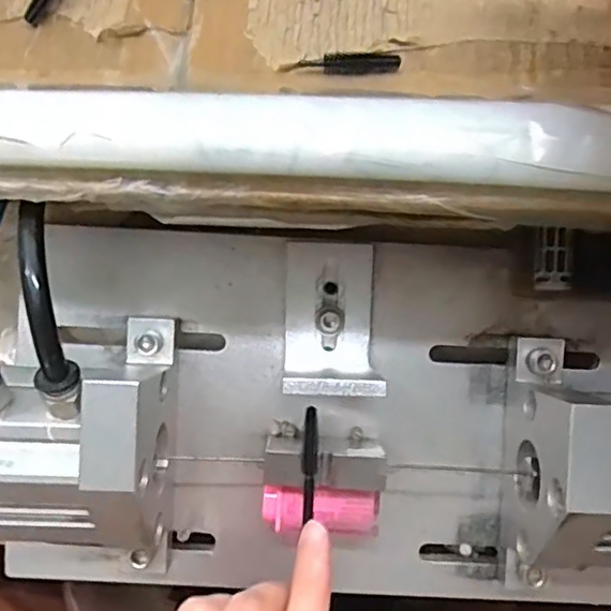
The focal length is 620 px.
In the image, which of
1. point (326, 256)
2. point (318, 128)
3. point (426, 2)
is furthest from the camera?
point (326, 256)

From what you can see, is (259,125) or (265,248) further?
(265,248)

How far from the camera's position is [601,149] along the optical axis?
0.609ft

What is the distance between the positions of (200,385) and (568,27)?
0.20m

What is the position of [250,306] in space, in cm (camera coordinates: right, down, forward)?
(-2.5, 0.0, 27.6)

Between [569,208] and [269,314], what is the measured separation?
13.1 cm

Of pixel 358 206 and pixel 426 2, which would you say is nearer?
pixel 358 206

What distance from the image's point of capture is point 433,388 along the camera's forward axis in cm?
27.8

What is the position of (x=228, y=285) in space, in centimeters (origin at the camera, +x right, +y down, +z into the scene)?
(-3.4, -0.9, 27.6)

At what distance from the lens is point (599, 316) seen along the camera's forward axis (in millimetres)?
281

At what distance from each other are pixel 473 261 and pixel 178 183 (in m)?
0.14

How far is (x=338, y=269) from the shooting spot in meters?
0.27

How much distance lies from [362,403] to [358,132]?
133mm

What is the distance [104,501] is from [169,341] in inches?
2.74

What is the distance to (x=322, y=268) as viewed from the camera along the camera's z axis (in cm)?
27.2

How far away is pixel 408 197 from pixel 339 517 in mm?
136

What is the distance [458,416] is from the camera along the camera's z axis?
0.28 metres

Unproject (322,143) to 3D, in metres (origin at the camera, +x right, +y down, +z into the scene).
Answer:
(0.005, -0.049, 0.189)

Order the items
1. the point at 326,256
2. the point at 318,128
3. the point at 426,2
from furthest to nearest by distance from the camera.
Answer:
the point at 326,256, the point at 426,2, the point at 318,128

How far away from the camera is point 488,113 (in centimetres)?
19.1

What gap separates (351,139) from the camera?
0.19 meters

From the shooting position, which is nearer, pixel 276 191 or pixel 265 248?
pixel 276 191

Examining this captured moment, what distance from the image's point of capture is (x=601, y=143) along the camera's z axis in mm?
186
